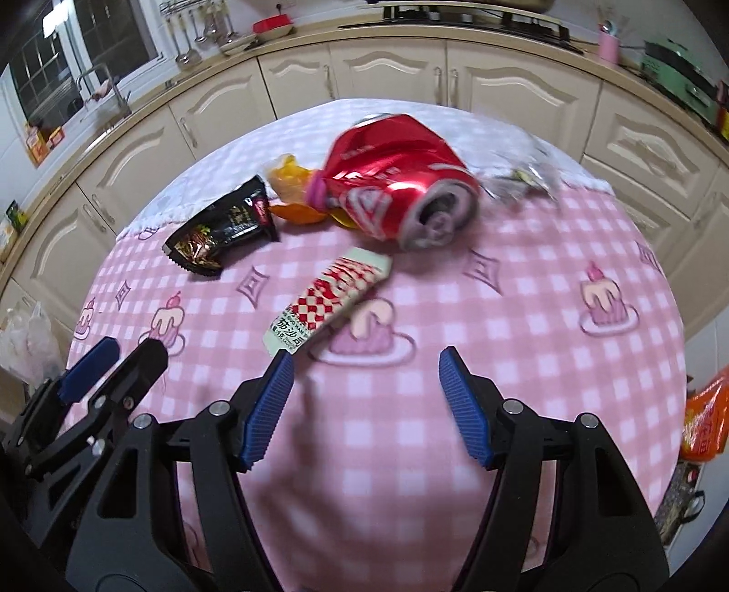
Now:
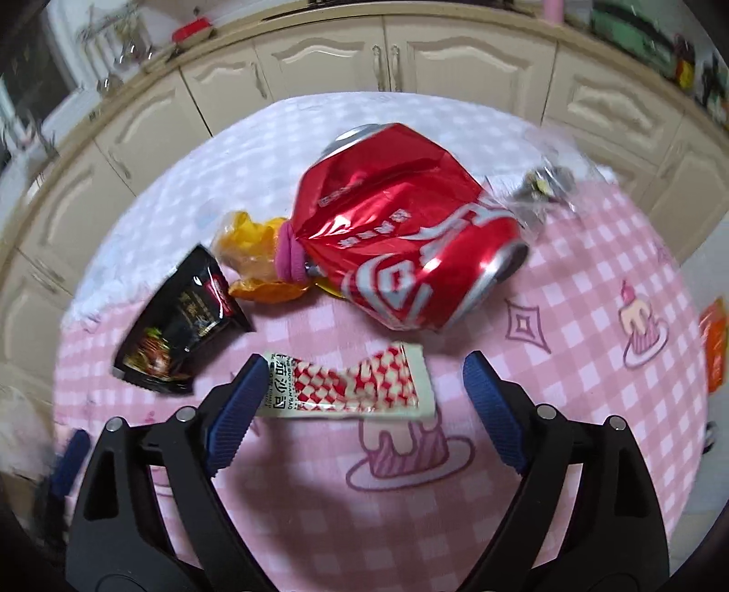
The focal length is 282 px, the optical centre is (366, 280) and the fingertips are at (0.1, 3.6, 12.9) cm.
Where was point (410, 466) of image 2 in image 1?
[361, 349]
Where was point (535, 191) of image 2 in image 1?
[518, 181]
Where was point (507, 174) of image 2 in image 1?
[500, 168]
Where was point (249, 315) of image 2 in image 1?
[278, 230]
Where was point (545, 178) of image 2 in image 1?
[528, 171]
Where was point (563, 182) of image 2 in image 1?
[546, 177]
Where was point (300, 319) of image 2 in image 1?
[314, 237]
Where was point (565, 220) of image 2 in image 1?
[545, 208]
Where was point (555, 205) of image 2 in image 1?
[538, 196]
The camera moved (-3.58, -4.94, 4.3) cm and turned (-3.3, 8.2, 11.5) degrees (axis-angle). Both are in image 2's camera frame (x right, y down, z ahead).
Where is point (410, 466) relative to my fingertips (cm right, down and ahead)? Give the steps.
In image 1: (361, 349)
Lens distortion: too large to triangulate
Estimated depth ≈ 9.8 cm
Right of the camera ≈ 1.8 cm
Down from the camera ≈ 7.8 cm
Offset = (right, down, depth) − fingertips = (1.8, 7.8, 9.8) − (0.1, 3.6, 12.9) = (1.7, 4.2, -3.1) cm
Between the fingers? no
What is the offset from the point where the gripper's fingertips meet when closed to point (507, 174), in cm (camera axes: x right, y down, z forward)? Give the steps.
In image 1: (500, 168)
Lens distortion: significant, but it mostly cancels in the depth
With the camera's turn undone = (500, 168) rotated by (3.3, -8.2, -11.5) degrees = (431, 135)
Shift in x = 431 − 507 = -76 px
Pixels from centre = 431 − 366 = 65 px
Depth = (focal length × move right − pixels from centre × move ahead) / shift = (282 × (-3.58) − 65 × 4.3) / (-76) = (-1009.56 − 279.5) / (-76) = -1289.06 / (-76) = 17.0 cm
Right of the camera ≈ 9.9 cm
Down from the camera ≈ -7.4 cm
Offset = (right, down, depth) − fingertips = (9.9, -7.4, 17.0) − (0.1, 3.6, 12.9) = (9.8, -11.0, 4.1) cm
Between the fingers? no
